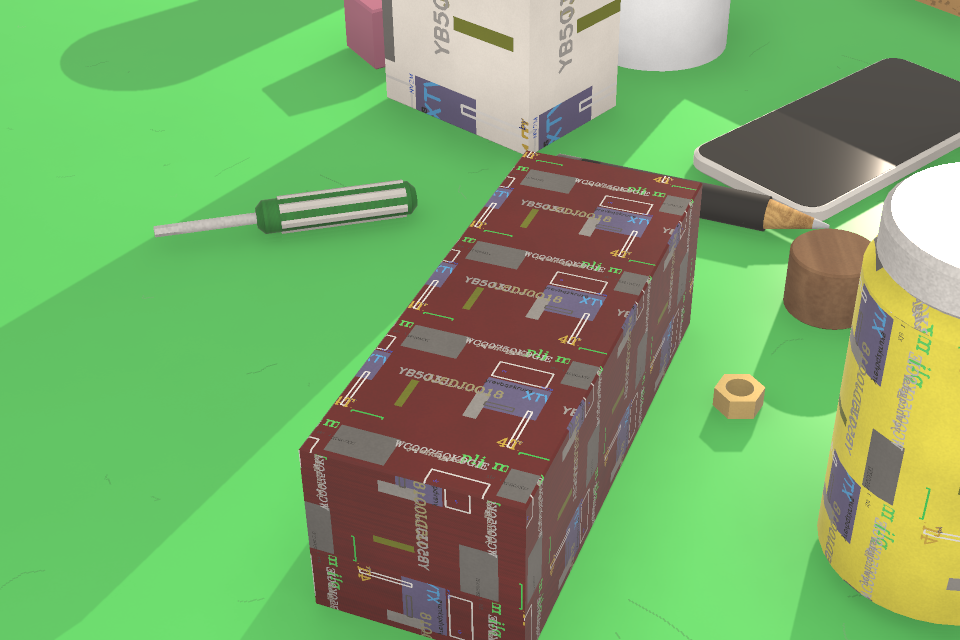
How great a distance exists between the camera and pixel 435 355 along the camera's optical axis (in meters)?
0.446

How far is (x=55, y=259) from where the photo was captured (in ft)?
2.007

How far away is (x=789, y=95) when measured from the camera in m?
0.726

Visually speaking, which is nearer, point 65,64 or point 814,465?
point 814,465

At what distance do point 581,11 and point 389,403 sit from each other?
0.299m

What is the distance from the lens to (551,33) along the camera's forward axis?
2.143 feet

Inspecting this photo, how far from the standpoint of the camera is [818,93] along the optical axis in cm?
71.0

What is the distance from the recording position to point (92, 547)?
0.472 meters

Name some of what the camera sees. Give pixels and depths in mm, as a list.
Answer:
- nut (738,396): 518 mm
- box (502,404): 426 mm

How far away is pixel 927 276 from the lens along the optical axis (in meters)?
0.377

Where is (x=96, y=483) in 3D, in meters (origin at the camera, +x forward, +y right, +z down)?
(0.497, -0.133, 0.057)

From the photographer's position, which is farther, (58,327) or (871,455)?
(58,327)

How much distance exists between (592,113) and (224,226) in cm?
19.7

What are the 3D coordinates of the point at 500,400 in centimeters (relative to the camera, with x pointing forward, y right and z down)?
(42.8, 0.6, 2.4)

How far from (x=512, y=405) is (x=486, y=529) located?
0.042m

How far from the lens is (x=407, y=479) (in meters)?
0.402

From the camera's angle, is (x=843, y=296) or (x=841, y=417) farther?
(x=843, y=296)

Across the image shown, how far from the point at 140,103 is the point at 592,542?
378mm
